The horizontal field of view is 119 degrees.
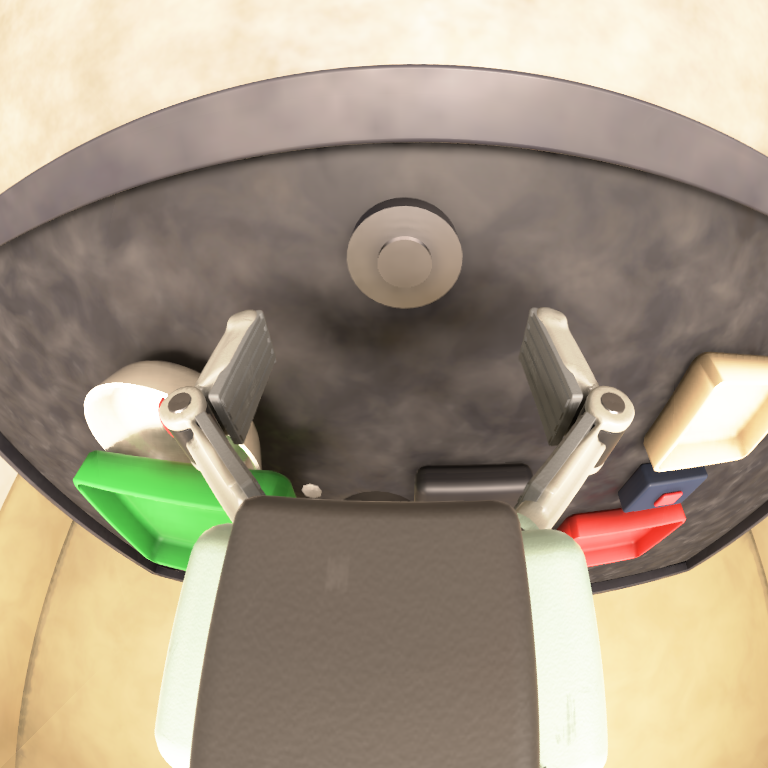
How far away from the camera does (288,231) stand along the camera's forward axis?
163mm

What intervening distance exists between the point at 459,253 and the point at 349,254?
0.049 m

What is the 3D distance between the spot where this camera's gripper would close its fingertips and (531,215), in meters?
0.088

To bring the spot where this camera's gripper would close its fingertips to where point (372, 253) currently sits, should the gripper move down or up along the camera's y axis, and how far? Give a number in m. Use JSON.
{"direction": "up", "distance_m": 0.038}

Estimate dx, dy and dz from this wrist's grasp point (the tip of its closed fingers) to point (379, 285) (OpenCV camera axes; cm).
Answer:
(-0.7, -2.7, 3.4)

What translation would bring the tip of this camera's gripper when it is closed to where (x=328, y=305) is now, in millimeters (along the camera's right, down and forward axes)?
(-34, -23, 58)

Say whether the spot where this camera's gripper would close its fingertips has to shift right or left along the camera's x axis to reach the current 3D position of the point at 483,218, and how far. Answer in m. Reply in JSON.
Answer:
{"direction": "right", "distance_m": 0.041}

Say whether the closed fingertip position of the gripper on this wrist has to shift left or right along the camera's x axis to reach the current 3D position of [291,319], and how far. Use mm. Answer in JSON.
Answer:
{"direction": "left", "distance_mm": 56}

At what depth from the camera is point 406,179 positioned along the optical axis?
14.3 cm

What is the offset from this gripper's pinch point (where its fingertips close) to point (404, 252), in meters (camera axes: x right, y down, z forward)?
(0.004, -0.037, 0.017)

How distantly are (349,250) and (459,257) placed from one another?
0.049 m

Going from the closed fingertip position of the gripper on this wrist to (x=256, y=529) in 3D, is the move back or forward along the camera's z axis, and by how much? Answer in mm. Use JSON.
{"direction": "back", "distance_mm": 100}

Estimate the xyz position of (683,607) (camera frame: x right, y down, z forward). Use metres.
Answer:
(1.801, 1.344, 1.405)

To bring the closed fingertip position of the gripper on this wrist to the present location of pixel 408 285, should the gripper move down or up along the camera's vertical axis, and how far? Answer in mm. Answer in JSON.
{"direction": "up", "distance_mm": 25}

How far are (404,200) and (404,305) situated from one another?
51mm

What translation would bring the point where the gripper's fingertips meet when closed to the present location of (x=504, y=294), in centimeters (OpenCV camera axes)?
(5.9, -2.7, 4.8)

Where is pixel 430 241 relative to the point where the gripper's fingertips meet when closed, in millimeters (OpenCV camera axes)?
(16, -42, 16)

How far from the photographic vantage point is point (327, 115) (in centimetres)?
10.4

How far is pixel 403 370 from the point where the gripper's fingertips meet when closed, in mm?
91

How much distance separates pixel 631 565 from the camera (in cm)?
58.6
